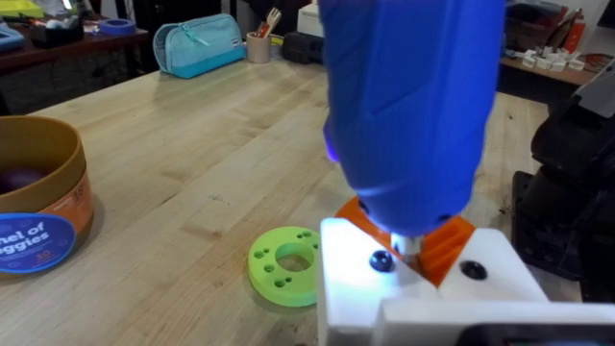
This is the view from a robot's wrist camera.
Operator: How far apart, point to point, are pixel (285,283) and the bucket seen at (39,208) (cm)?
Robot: 21.3 centimeters
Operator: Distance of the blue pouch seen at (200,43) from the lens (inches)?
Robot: 29.2 inches
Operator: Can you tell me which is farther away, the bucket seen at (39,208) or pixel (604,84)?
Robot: pixel (604,84)
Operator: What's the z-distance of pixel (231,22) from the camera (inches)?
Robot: 32.8 inches
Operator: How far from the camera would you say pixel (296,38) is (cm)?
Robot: 87.9 centimeters
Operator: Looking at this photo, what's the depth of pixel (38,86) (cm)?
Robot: 211.8 centimeters
